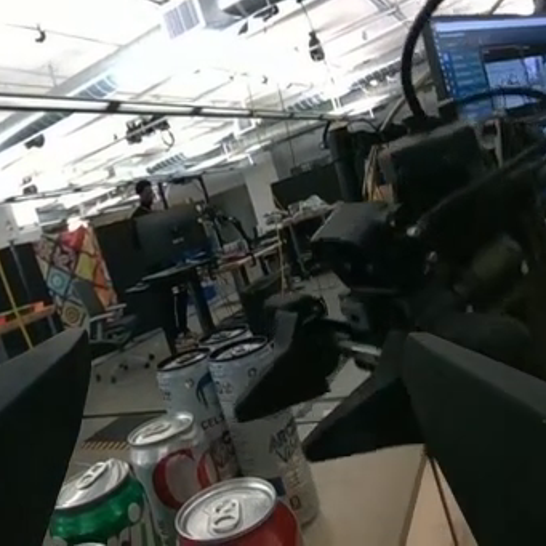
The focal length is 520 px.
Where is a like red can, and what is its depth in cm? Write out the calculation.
Position in the image: (234, 514)
Endpoints: (180, 511), (292, 511)
Apparent size = 292 - 180 = 112 px
Real size: about 6.0 cm
Distance = focal length * real size / apparent size = 520 * 6.0 / 112 = 27.9 cm
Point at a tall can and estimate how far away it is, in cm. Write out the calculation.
Position in the image: (266, 439)
Endpoints: (234, 444), (295, 425)
Apparent size = sqrt((295 - 234)^2 + (444 - 425)^2) = 64 px
Real size: about 5.4 cm
Distance = focal length * real size / apparent size = 520 * 5.4 / 64 = 43.9 cm
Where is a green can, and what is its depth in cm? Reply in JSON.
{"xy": [103, 511], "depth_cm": 32.1}
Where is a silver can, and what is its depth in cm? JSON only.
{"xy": [170, 458], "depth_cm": 38.0}
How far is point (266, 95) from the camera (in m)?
5.292
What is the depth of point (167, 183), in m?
5.488
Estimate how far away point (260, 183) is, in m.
5.563
